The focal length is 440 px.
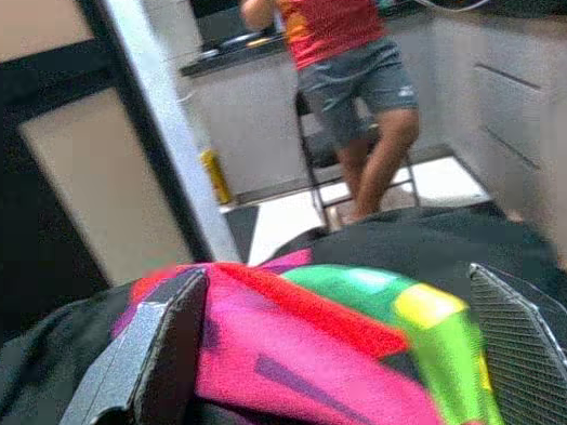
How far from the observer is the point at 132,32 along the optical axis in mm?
945

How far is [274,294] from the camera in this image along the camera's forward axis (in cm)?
11.5

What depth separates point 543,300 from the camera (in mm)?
86

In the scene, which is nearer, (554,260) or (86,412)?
(86,412)

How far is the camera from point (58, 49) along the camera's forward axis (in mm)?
779

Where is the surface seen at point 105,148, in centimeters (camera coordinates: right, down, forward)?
(-33.6, -12.0, 84.5)

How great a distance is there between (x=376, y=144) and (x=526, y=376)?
1412 mm

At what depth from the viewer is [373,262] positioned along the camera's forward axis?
0.482 feet

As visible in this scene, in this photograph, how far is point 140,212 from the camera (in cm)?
89.6

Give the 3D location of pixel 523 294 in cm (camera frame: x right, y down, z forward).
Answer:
(4.9, 1.7, 8.9)

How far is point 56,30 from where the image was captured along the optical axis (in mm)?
786

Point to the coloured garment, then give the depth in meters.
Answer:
(345, 367), 0.094 meters

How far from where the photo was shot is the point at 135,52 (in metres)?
0.943

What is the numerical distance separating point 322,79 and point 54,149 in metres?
0.824

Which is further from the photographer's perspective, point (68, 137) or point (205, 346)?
point (68, 137)

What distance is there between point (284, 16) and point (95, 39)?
665 mm

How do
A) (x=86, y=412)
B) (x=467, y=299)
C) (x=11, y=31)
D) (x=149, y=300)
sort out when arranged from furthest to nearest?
(x=11, y=31)
(x=467, y=299)
(x=149, y=300)
(x=86, y=412)

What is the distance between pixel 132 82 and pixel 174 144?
160 millimetres
